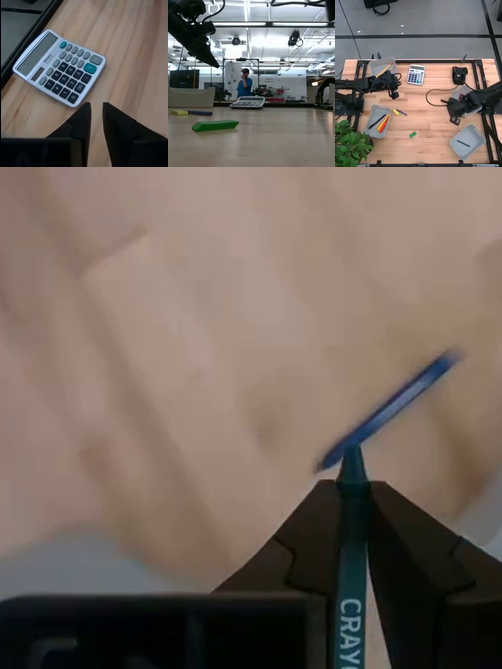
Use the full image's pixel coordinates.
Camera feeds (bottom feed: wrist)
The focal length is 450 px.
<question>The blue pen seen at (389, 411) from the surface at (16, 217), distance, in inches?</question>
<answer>about 8.5 in</answer>
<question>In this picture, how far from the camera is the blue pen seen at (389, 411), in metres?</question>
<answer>about 0.223 m</answer>
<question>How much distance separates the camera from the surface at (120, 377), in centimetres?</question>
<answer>about 25.1 cm</answer>
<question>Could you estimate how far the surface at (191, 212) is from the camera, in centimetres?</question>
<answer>about 23.1 cm</answer>
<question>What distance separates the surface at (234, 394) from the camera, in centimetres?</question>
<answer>about 23.9 cm</answer>
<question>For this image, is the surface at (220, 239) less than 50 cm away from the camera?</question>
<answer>yes</answer>
